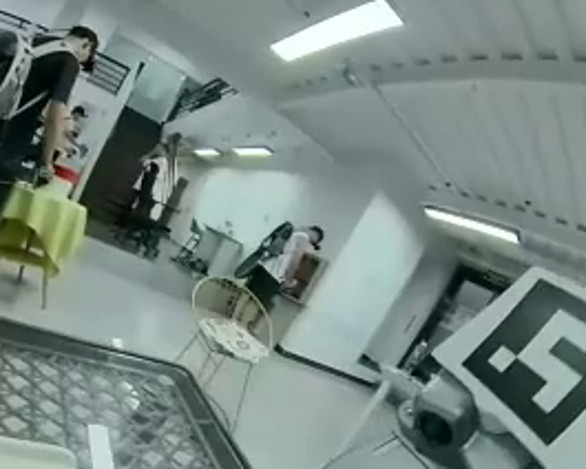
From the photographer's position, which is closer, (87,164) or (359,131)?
(359,131)

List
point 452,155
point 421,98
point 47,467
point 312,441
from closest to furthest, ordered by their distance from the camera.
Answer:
1. point 47,467
2. point 312,441
3. point 421,98
4. point 452,155

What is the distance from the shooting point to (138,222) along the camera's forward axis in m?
4.37

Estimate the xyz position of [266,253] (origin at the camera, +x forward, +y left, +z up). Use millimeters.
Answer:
(3747, 288, -199)

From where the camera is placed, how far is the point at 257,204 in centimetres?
545.7

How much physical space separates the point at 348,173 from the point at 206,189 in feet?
9.32

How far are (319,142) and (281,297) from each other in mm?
2067

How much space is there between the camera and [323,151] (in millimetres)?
4700

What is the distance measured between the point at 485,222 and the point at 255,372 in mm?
2862

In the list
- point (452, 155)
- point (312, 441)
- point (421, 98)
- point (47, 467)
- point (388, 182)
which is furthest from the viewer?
point (388, 182)

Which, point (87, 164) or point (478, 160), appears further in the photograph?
point (87, 164)

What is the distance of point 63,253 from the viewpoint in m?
1.72

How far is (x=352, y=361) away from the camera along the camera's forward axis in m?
4.70

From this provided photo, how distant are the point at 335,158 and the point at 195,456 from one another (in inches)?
183.23

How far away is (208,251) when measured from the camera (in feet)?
17.26

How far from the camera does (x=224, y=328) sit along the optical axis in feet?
5.80

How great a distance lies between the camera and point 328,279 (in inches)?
158.64

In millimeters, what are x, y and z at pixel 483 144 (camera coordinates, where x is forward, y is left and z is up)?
(3158, -1763, 910)

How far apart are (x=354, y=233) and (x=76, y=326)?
3155mm

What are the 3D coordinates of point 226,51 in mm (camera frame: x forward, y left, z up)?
(3721, 653, 2055)

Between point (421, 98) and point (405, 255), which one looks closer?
point (421, 98)

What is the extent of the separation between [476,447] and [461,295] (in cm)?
575.7

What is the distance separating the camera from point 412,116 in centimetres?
334.4
